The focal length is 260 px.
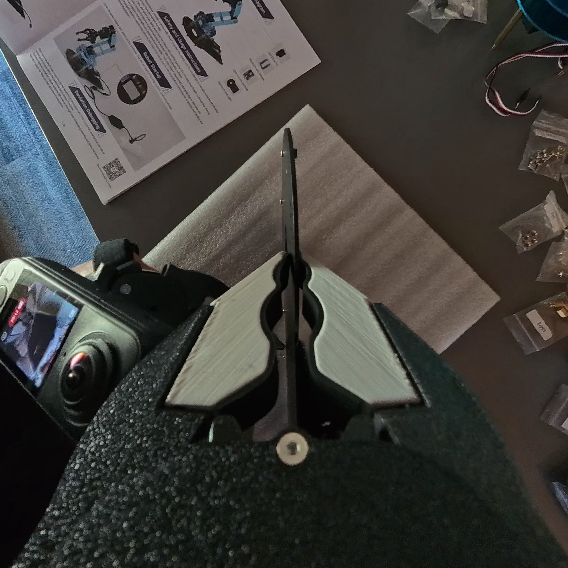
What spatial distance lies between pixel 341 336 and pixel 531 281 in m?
0.285

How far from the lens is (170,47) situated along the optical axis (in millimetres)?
298

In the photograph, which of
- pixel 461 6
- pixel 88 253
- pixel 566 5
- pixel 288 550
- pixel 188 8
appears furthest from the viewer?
pixel 88 253

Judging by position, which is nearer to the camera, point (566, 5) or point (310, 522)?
point (310, 522)

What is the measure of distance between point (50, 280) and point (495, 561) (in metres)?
0.148

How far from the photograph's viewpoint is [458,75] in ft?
0.863

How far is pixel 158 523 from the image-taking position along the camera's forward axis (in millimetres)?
44

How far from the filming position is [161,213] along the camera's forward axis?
0.296 metres

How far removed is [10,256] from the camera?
5.002ft

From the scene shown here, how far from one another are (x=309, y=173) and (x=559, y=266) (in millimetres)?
264

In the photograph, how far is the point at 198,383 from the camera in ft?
0.229

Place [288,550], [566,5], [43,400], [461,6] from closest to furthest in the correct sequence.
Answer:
1. [288,550]
2. [43,400]
3. [566,5]
4. [461,6]

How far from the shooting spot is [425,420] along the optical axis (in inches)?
2.32

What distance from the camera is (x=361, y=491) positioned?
46 mm

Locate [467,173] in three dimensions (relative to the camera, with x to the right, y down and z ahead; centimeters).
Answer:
(18.9, -11.4, 25.9)

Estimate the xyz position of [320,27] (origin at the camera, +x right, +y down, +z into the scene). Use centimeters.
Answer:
(4.2, -28.0, 28.1)

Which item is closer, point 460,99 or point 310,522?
point 310,522

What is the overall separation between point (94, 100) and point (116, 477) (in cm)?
39.7

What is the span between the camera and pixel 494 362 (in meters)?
0.251

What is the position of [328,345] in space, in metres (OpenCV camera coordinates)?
(0.014, 0.018, 0.079)

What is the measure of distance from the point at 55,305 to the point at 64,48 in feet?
1.259

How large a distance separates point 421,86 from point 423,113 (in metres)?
0.029

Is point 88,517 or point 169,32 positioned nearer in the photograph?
point 88,517
